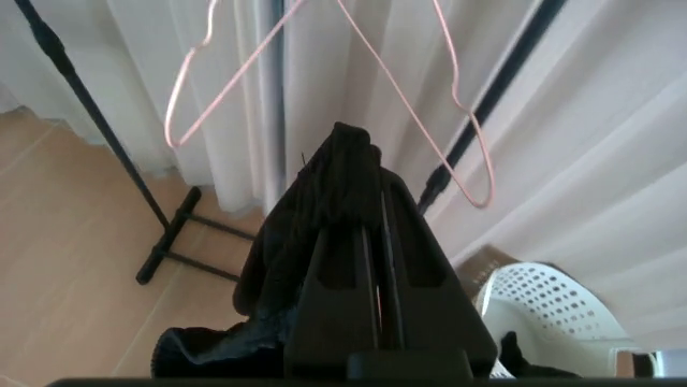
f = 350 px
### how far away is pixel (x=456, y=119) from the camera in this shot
around 68.5cm

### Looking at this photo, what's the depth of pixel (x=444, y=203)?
around 103.8cm

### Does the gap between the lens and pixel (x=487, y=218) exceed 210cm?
nope

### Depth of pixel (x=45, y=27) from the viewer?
around 60.6cm

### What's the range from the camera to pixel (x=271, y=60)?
around 72.2cm

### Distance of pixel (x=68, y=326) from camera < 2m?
yep

